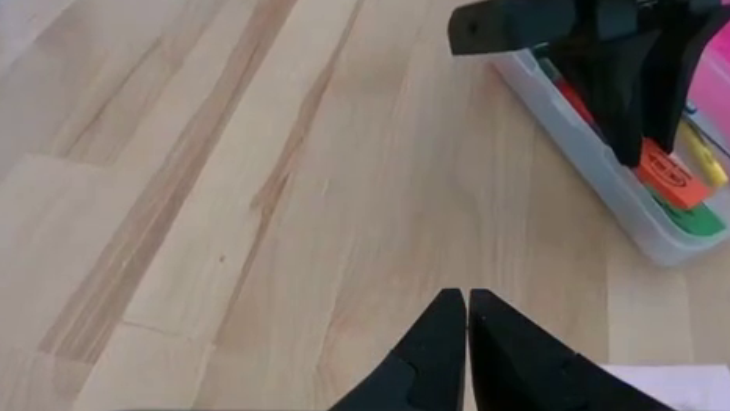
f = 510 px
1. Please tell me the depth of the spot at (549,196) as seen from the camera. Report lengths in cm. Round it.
30 cm.
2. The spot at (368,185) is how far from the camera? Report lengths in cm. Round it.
29 cm.
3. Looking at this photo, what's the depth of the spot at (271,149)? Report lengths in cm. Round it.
31 cm.
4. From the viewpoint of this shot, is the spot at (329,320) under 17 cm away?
No.
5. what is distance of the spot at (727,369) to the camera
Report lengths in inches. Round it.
9 in.
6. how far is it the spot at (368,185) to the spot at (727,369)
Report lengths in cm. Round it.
21 cm.
